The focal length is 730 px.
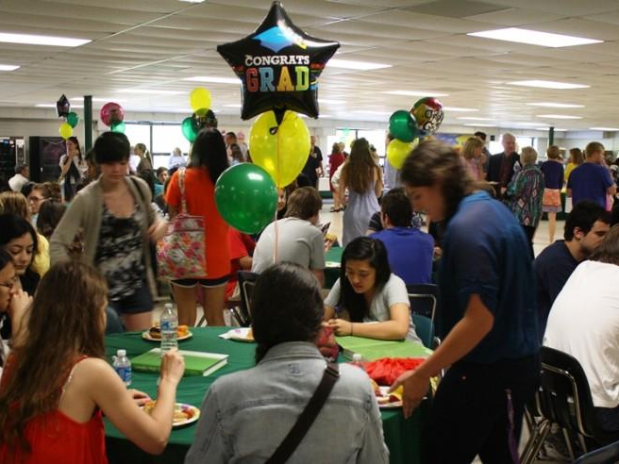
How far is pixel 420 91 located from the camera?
13.2 m

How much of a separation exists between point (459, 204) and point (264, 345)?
0.87m

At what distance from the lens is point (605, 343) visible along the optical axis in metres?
2.96

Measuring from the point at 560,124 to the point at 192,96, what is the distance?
2141cm

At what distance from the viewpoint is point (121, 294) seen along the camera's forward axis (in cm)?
355

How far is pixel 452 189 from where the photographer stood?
7.44 ft

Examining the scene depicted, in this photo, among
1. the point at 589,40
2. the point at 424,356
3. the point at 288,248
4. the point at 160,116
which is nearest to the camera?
the point at 424,356

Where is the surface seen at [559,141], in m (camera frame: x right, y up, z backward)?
(11.50, 4.15, -33.87)

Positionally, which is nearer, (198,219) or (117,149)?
(117,149)

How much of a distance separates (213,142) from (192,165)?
0.19m

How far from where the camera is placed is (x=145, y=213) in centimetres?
361

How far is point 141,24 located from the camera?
20.8 feet

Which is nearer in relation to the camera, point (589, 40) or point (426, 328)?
point (426, 328)

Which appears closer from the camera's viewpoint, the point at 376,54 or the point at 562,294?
the point at 562,294

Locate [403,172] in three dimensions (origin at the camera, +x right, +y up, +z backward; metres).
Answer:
(0.29, 0.19, -2.28)

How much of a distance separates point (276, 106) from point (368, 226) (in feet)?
7.89

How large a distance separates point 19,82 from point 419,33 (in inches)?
295

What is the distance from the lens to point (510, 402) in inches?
89.5

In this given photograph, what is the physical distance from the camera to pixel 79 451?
1.86 meters

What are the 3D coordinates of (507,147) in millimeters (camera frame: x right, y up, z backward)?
(2541, 1086, -9441)

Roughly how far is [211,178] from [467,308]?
2.35m

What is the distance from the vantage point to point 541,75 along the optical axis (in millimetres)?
10065

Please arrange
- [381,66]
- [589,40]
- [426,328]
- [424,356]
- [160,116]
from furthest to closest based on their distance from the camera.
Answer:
[160,116], [381,66], [589,40], [426,328], [424,356]
